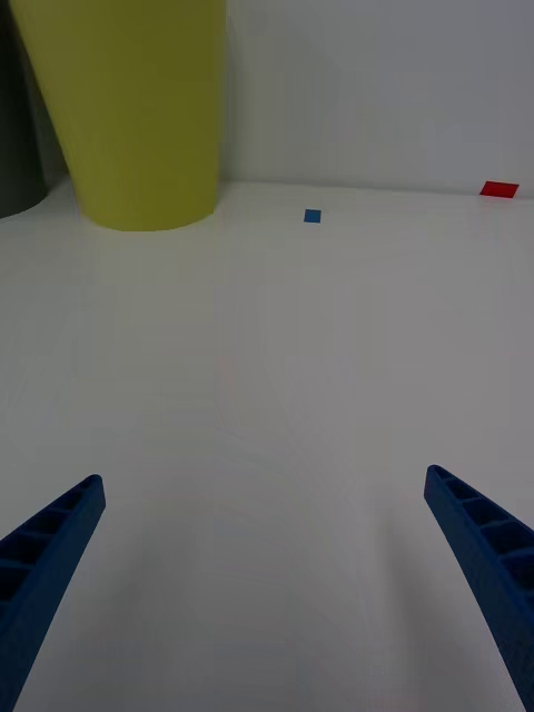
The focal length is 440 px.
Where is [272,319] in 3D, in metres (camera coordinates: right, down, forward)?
(0.008, -0.031, 0.349)

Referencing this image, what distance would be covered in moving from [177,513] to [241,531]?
0.034 metres

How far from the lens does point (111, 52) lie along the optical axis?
1.148 ft

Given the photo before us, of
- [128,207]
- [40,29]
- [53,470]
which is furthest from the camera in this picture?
[128,207]

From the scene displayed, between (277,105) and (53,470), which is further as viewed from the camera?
(277,105)

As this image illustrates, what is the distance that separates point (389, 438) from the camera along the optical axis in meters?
0.259

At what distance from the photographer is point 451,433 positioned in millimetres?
263

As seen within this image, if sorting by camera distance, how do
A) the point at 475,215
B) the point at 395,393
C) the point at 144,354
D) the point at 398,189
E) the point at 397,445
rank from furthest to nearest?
the point at 398,189 > the point at 475,215 > the point at 144,354 > the point at 395,393 > the point at 397,445

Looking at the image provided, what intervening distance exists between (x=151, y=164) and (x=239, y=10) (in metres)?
0.215

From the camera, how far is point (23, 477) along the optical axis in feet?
0.757

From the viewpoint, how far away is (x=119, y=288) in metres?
0.378

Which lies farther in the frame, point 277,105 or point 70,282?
point 277,105

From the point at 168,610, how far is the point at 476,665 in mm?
127

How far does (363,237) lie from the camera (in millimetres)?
470

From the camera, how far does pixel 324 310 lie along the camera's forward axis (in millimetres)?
359

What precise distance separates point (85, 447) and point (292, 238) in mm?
309

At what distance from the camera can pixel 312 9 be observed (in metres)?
0.468

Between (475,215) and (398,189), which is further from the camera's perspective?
(398,189)

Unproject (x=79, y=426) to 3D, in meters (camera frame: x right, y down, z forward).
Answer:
(-0.108, 0.040, 0.259)

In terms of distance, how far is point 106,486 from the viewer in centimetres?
22.9

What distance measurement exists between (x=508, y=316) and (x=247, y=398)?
23.9 centimetres

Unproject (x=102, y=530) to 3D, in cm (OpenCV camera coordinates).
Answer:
(-7.7, 8.3, 21.0)

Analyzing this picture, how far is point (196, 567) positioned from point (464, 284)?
0.338 m
